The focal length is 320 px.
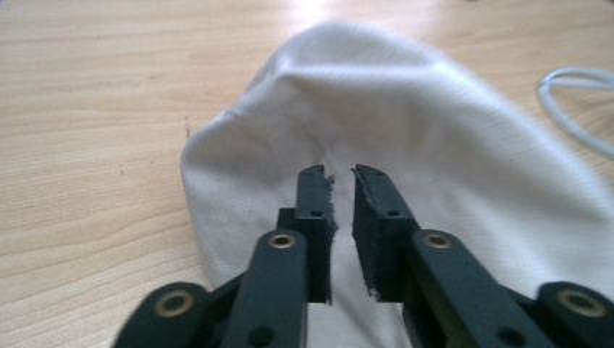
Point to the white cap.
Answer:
(404, 131)

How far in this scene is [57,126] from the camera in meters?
0.217

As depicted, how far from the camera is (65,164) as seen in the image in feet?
0.653

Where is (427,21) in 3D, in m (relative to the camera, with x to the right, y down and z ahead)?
(0.145, -0.184, 0.376)

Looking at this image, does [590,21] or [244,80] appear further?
[590,21]

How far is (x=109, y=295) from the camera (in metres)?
0.155

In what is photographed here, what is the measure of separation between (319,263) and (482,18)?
0.447 meters

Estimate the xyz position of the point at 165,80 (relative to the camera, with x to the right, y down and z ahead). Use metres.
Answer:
(-0.117, -0.078, 0.259)

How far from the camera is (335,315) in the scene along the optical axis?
0.515 feet

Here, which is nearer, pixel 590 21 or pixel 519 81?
pixel 519 81

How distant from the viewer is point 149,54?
0.914ft

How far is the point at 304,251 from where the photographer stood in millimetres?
68

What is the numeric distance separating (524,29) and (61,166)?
0.503 metres

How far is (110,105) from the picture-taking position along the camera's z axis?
0.773 feet

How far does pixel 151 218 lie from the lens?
183mm

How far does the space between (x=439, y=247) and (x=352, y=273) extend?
0.327 ft

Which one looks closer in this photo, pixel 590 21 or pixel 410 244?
pixel 410 244

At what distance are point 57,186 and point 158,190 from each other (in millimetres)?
59
